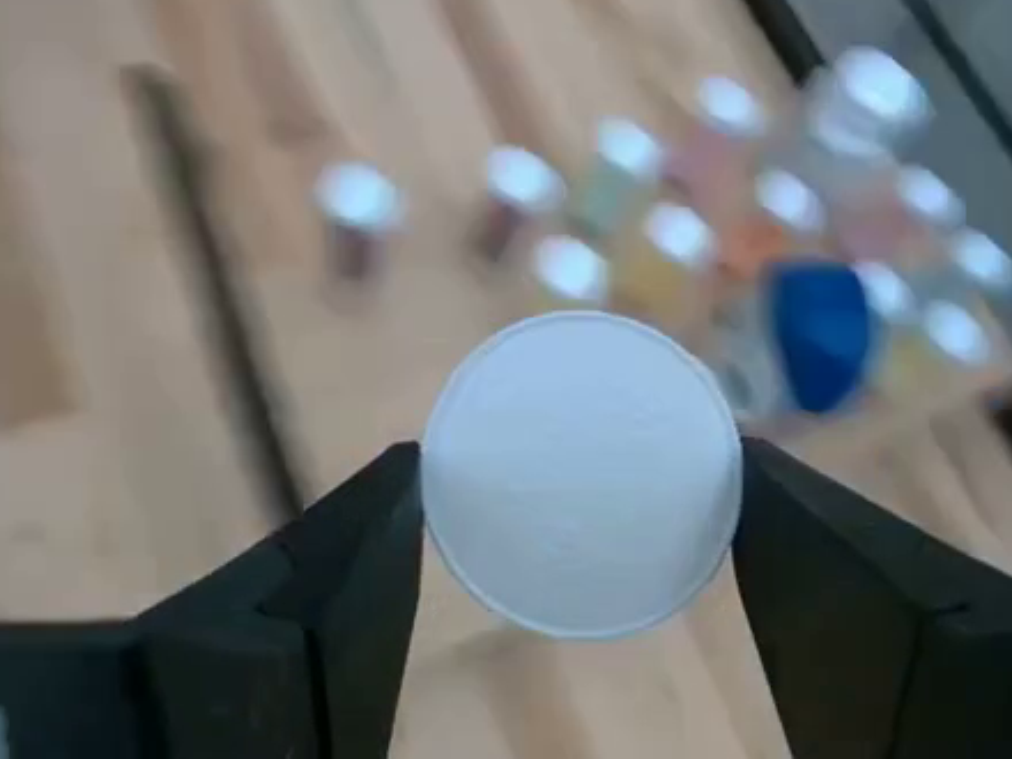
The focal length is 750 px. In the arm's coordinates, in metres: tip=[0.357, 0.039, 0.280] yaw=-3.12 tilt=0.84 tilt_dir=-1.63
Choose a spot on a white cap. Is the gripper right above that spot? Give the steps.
White cap: pixel (583, 472)
Going straight down, the gripper lands at: (568, 475)
Gap right in the picture ≈ 0.000 m
Gap up in the picture ≈ -0.003 m
Picture right, in the arm's axes = (cos(yaw), sin(yaw)) = (cos(-3.12), sin(-3.12)) = (-1.000, -0.022)
Picture up, in the arm's axes = (-sin(yaw), cos(yaw)) = (0.022, -1.000)
Move = gap right × picture right + gap up × picture up = 0.000 × (-1.000, -0.022) + (-0.003) × (0.022, -1.000) = (0.000, 0.003) m
New position = tip + move = (0.357, 0.039) + (0.000, 0.003) = (0.357, 0.042) m
Length of the move = √(0.000² + 0.003²) = 0.003 m
Lined up (within 0.02 m)? 0.003 < 0.02, so yes
